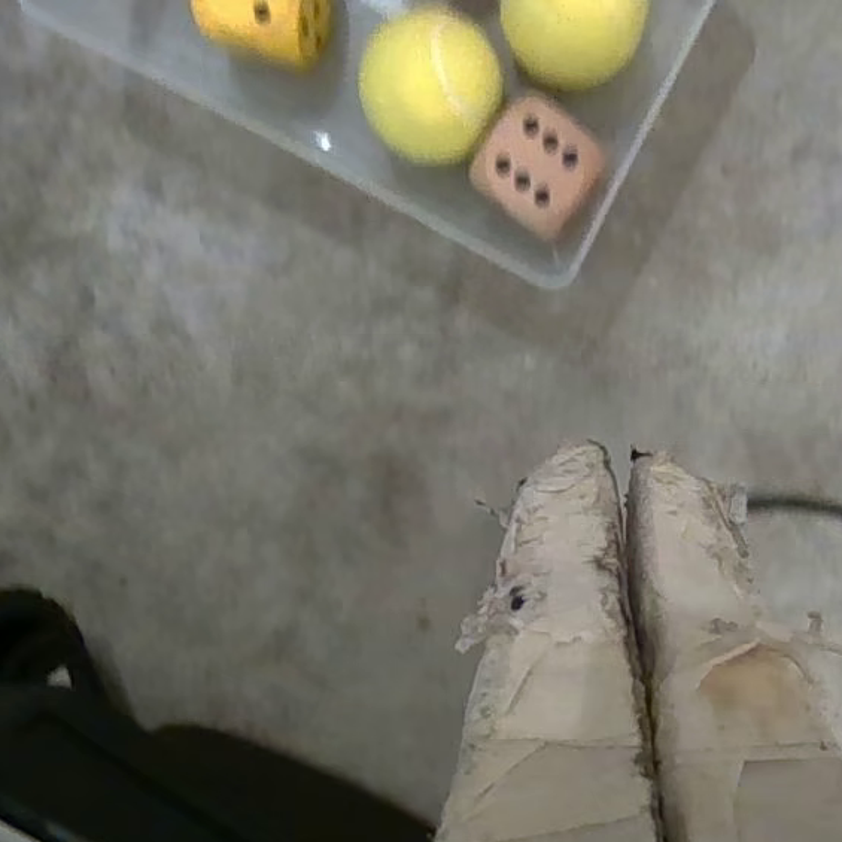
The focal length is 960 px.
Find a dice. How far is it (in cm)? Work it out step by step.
Pixel: (537, 169)
Opposite edges: (493, 128), (585, 202)
Size in the image = √((585 - 493)² + (202 - 128)²) = 118 px
True size ≈ 5.1 cm
Depth = focal length · true size / size in the image = 960 · 5.1 / 118 = 41.5 cm
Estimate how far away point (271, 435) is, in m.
0.510
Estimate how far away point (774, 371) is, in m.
0.488
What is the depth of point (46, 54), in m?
0.468
